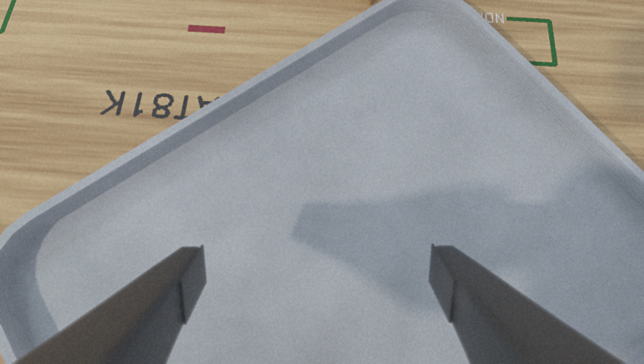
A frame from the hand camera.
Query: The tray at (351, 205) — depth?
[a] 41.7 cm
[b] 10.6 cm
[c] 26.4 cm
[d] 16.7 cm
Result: [d]
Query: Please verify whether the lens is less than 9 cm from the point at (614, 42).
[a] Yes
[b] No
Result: [b]
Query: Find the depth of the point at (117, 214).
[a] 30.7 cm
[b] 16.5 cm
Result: [b]
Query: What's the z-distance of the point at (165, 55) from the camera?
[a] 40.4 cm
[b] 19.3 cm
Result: [b]
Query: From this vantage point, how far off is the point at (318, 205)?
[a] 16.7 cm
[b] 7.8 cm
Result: [a]
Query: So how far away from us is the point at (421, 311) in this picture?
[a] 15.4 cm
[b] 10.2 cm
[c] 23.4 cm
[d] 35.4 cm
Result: [a]
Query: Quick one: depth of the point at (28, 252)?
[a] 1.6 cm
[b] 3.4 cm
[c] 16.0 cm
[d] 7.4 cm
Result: [c]
